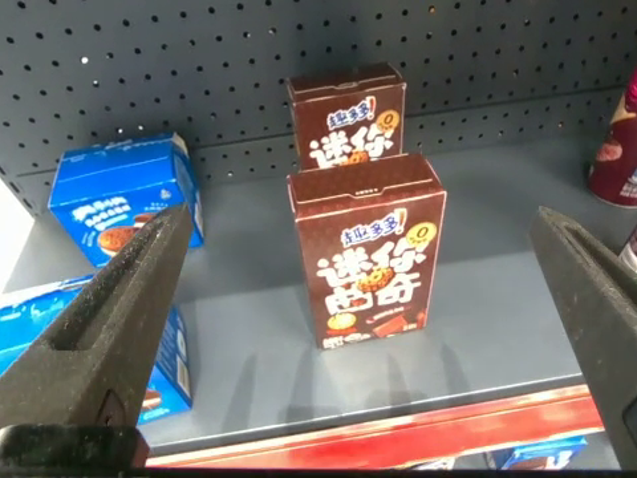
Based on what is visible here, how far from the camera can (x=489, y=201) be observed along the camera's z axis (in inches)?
17.85

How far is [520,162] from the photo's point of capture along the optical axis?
0.490 metres

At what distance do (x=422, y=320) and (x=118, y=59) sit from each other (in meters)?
0.372

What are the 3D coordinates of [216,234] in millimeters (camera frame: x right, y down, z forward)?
(-106, -5, 456)

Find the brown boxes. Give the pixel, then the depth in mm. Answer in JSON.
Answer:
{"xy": [366, 246], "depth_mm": 294}

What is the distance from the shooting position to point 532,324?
0.353 m

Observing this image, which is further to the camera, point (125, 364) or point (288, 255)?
point (288, 255)

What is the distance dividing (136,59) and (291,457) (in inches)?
15.12

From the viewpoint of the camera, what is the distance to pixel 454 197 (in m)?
0.460

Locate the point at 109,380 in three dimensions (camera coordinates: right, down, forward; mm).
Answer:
(-37, 25, 77)

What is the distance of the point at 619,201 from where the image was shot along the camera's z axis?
1.413 feet

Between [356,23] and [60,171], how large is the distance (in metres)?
0.323

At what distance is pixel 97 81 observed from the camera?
430mm

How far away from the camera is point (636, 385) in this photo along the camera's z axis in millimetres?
78

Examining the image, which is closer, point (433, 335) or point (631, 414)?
point (631, 414)

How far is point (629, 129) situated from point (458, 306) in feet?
0.755

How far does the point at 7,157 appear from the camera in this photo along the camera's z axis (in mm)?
475
